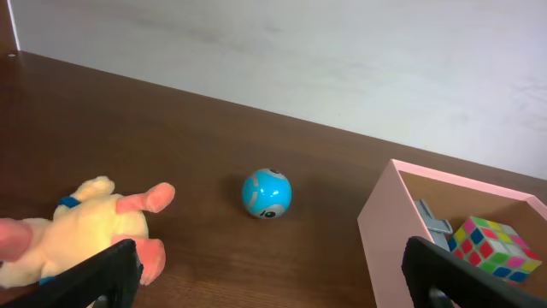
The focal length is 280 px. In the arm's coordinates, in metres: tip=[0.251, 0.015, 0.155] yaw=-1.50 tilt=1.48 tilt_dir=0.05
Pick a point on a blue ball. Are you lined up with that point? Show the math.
Blue ball: at (267, 192)
Where the gripper would land, going straight down: below the picture
Error right in the picture ~ 0.020 m
Error up in the picture ~ 0.178 m
Picture right, in the arm's axes = (cos(yaw), sin(yaw)) = (cos(-1.50), sin(-1.50)) = (0.071, -0.997)
Picture up, in the arm's axes = (-sin(yaw), cos(yaw)) = (0.997, 0.071)
Move = error right * picture right + error up * picture up = 0.020 * (0.071, -0.997) + 0.178 * (0.997, 0.071) = (0.179, -0.007) m
New position = tip + move = (0.251, 0.015) + (0.179, -0.007) = (0.430, 0.008) m
Distance to move = sqrt(0.179**2 + (-0.007)**2) = 0.179 m
Lined up (within 0.02 m)? 0.179 >= 0.02, so no
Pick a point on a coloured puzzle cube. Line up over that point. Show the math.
Coloured puzzle cube: at (491, 248)
Where the gripper would land, going straight down: below the picture
Error right in the picture ~ 0.278 m
Error up in the picture ~ 0.148 m
Picture right, in the arm's axes = (cos(yaw), sin(yaw)) = (cos(-1.50), sin(-1.50)) = (0.071, -0.997)
Picture up, in the arm's axes = (-sin(yaw), cos(yaw)) = (0.997, 0.071)
Move = error right * picture right + error up * picture up = 0.278 * (0.071, -0.997) + 0.148 * (0.997, 0.071) = (0.167, -0.267) m
New position = tip + move = (0.251, 0.015) + (0.167, -0.267) = (0.418, -0.252) m
Distance to move = sqrt(0.167**2 + (-0.267)**2) = 0.315 m
Lined up before the move (within 0.02 m)? 0.315 >= 0.02, so no
